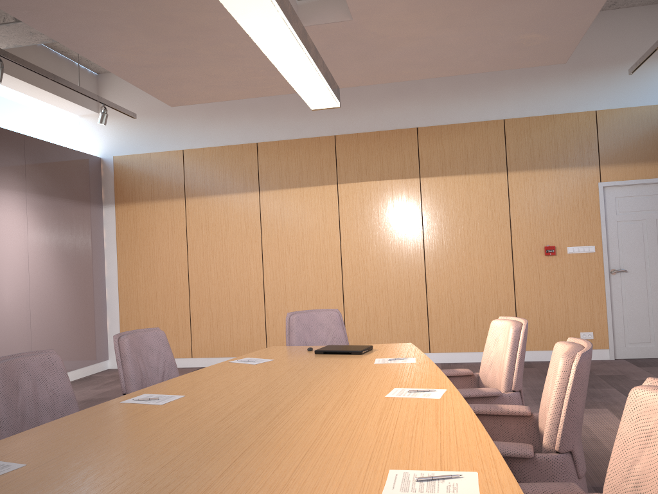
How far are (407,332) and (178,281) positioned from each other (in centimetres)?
323

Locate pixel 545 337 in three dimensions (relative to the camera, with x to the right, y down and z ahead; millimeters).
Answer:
(2677, 1115, 7035)

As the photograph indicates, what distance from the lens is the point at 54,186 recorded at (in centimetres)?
720

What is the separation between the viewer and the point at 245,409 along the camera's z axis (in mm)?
2303

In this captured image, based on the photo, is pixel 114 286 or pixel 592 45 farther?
pixel 114 286

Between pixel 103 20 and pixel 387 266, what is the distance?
4.55 metres

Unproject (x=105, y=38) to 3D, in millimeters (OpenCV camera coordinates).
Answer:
(-1680, -1560, 4276)

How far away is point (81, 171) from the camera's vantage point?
7.78 meters

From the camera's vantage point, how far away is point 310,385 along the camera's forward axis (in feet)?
8.86

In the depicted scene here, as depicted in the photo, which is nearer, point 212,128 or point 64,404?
point 64,404

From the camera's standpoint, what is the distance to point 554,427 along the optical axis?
208cm

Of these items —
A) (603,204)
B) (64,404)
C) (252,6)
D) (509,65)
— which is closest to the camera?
(252,6)

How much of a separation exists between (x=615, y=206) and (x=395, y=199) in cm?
267

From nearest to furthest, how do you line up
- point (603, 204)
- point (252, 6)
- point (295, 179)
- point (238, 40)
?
point (252, 6), point (238, 40), point (603, 204), point (295, 179)

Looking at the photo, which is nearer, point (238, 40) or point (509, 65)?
point (238, 40)

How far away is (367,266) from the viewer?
7.47 meters

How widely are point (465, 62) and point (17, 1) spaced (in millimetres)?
3593

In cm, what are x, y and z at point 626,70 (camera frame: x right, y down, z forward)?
(362, -215, 693)

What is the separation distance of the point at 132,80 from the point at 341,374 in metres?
3.67

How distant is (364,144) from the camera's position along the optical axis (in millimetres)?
7517

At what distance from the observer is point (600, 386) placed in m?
5.55

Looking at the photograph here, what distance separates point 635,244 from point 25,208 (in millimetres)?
7293

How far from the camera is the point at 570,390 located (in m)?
2.06
